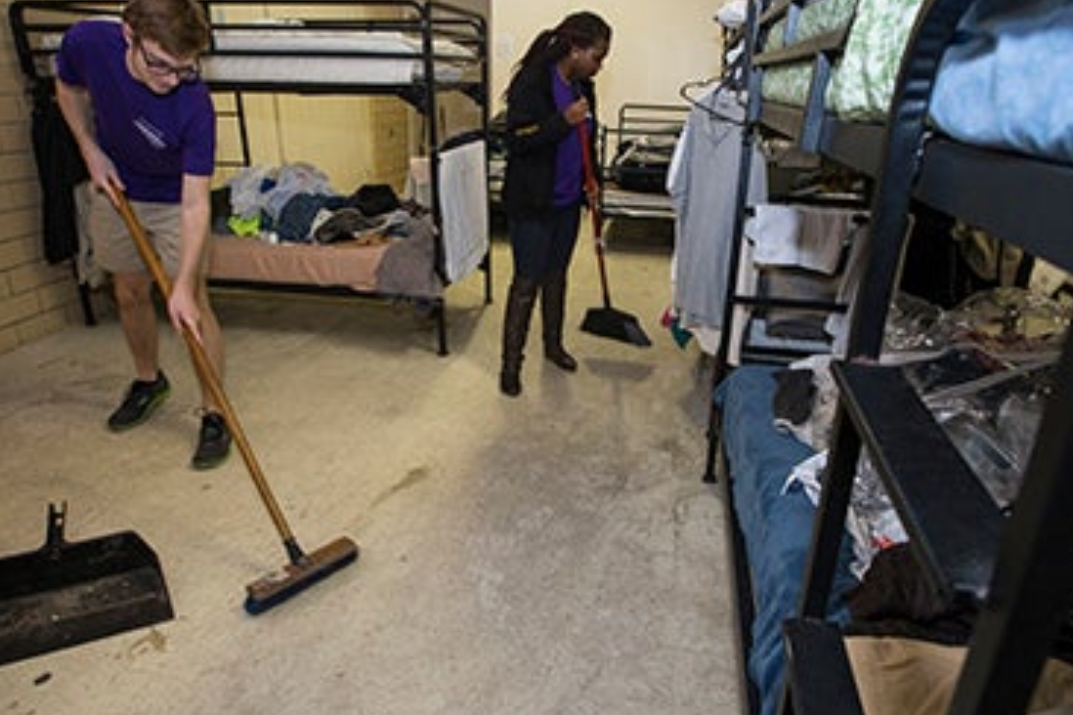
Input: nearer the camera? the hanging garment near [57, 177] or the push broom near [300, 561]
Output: the push broom
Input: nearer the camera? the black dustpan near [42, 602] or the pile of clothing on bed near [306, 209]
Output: the black dustpan
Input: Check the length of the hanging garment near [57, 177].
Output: 73 centimeters
